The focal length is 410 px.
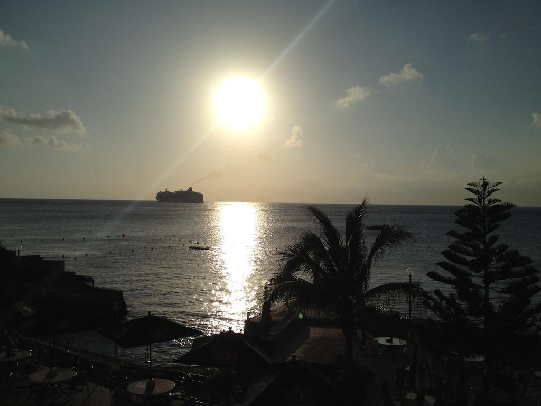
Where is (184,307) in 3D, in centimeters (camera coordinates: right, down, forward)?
(-603, 733, 2845)

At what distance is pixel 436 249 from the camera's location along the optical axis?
6650 cm

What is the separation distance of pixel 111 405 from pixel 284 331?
787cm

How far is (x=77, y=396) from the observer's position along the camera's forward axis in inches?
405

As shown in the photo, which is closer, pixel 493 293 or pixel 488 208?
pixel 488 208

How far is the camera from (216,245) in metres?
73.2

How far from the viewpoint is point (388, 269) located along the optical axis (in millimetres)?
45938

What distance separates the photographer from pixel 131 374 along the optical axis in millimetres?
11039

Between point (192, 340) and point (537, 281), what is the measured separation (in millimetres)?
15850

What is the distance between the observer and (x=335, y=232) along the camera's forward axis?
11.9 metres

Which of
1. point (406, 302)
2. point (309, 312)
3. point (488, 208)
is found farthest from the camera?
point (406, 302)

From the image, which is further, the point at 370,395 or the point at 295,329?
the point at 295,329

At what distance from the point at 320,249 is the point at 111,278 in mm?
33110

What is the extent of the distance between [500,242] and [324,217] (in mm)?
78365

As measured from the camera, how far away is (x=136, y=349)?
768 inches

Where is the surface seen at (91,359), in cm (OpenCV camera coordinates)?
(-639, 559, 1447)

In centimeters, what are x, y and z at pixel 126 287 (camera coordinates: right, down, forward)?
(-1269, 743, 3572)

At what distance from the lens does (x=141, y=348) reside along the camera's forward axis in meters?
19.8

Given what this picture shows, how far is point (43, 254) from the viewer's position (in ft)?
176

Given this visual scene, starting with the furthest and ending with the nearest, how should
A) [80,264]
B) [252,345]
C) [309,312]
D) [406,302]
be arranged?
[80,264] > [406,302] > [309,312] > [252,345]

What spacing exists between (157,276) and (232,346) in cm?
3421

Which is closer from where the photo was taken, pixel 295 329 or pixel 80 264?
pixel 295 329

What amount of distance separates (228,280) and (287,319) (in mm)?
22515
